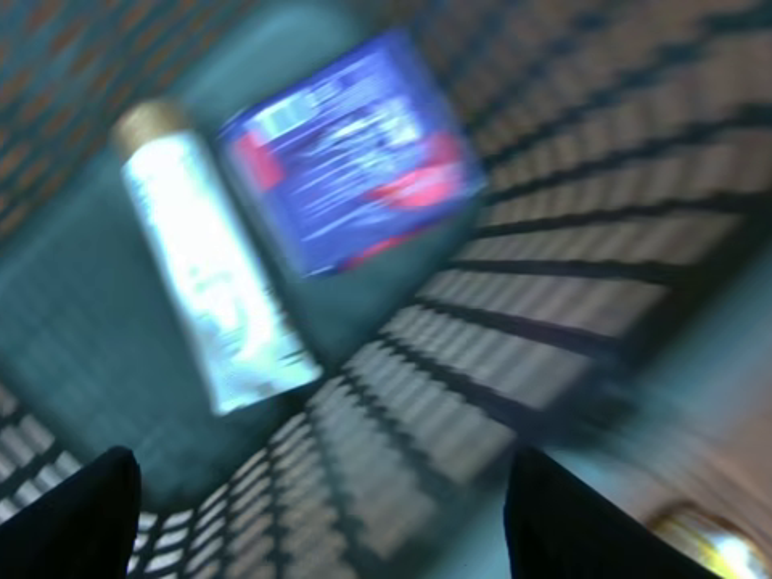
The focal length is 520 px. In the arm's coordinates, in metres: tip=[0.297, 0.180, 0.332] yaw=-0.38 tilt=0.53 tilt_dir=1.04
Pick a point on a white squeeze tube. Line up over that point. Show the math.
White squeeze tube: at (253, 359)
Going straight down, the gripper lands at: (279, 365)
Error right in the picture ≈ -0.019 m
Error up in the picture ≈ 0.004 m
Picture right, in the arm's axes = (cos(yaw), sin(yaw)) = (cos(-0.38), sin(-0.38)) = (0.929, -0.371)
Picture up, in the arm's axes = (-sin(yaw), cos(yaw)) = (0.371, 0.929)
Move = error right · picture right + error up · picture up = -0.019 · (0.929, -0.371) + 0.004 · (0.371, 0.929) = (-0.016, 0.011) m
Target = tip + move = (0.297, 0.180) + (-0.016, 0.011) = (0.281, 0.191) m
Length of the move = √((-0.016)² + 0.011²) = 0.019 m
Lined up already (within 0.02 m)? 0.019 < 0.02, so yes
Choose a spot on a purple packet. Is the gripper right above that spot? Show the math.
Purple packet: at (349, 155)
Going straight down, the gripper lands at: (279, 365)
Error right in the picture ≈ 0.044 m
Error up in the picture ≈ 0.144 m
Picture right, in the arm's axes = (cos(yaw), sin(yaw)) = (cos(-0.38), sin(-0.38)) = (0.929, -0.371)
Picture up, in the arm's axes = (-sin(yaw), cos(yaw)) = (0.371, 0.929)
Move = error right · picture right + error up · picture up = 0.044 · (0.929, -0.371) + 0.144 · (0.371, 0.929) = (0.094, 0.117) m
Target = tip + move = (0.297, 0.180) + (0.094, 0.117) = (0.391, 0.297) m
Length of the move = √(0.094² + 0.117²) = 0.150 m
Lined up (within 0.02 m)? 0.150 ≥ 0.02, so no
